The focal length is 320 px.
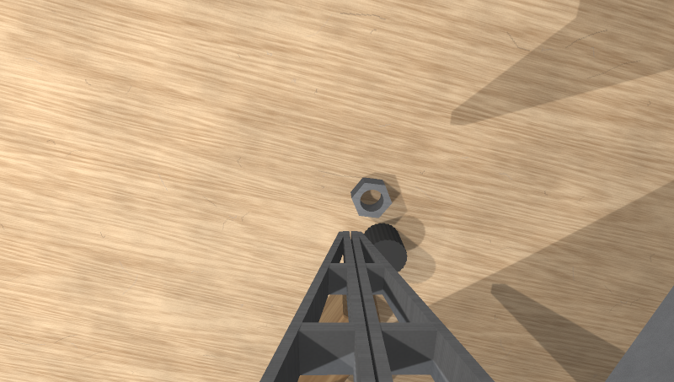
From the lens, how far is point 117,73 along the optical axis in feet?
0.691

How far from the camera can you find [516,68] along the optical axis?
0.215 metres

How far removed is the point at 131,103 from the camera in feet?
0.712

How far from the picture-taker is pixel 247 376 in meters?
0.304

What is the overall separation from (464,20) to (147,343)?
36.6 centimetres

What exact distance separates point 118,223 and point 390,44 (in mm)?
243

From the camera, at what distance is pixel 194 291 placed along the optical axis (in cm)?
27.0

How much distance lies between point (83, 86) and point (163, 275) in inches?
6.04

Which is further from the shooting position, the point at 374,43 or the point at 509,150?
the point at 509,150

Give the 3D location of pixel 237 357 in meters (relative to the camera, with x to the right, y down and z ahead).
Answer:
(-0.093, 0.155, 0.295)

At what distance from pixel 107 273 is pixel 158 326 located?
6.5 cm

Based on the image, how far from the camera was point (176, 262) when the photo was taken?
0.260m

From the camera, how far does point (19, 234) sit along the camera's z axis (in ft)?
0.819

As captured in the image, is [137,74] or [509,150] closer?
[137,74]

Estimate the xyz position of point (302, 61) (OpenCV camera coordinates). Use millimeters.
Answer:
(-23, -86, 210)

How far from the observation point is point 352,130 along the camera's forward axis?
8.91 inches
